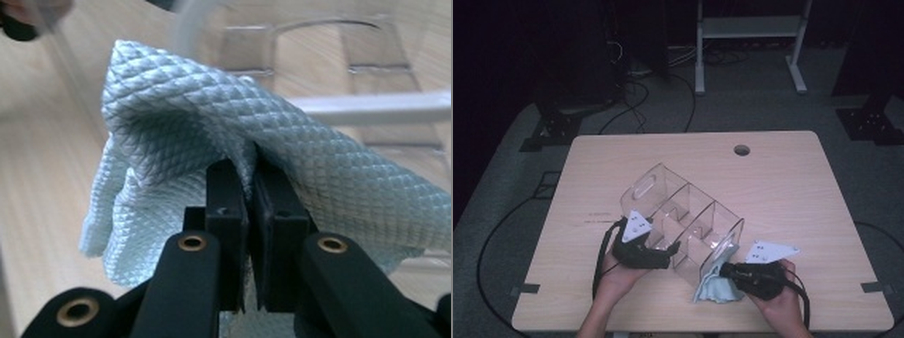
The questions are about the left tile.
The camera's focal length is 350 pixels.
Where along the depth axis is the spot at pixel column 32, row 145, counting from the camera? Measure in cm. Just the number.
Answer:
25.0
Quick one: depth of the spot at pixel column 100, row 127? Measure in cm. Just the number.
Answer:
25.5
camera to the pale blue cloth at column 205, row 130 distance pls
Measure in cm. Just the number.
Answer:
9.7
how far is the spot at pixel column 100, row 127 from the pale blue cloth at column 205, row 130 in real life
Measure in cm. Just the number.
Answer:
18.2
What depth would a depth sensor at the camera report for the spot at pixel column 216, row 219? Measure in cm. Just the number.
Answer:
7.4
